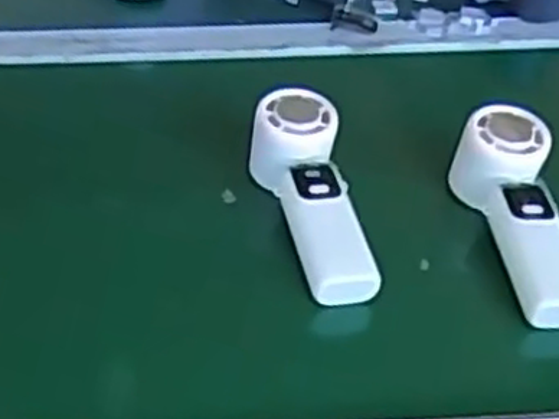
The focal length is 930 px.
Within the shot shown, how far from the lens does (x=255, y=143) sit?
654 mm

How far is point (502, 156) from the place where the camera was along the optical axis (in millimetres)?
648

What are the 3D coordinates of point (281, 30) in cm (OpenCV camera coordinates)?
(0.0, -15.4, 82.5)

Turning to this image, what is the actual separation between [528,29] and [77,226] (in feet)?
1.466

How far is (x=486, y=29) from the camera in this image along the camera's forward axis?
878mm

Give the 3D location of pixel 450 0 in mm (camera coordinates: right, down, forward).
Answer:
(156, -193, 910)

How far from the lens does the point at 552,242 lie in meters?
0.612

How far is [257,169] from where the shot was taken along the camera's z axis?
0.661m

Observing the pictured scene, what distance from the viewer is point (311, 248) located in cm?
59.1

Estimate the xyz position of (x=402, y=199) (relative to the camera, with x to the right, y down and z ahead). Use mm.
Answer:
(125, -9, 990)

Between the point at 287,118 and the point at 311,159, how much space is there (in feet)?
0.109

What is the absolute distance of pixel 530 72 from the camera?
97.5 cm

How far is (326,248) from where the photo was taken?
0.593 meters

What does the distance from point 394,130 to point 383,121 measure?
0.014m

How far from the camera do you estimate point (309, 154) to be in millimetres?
642
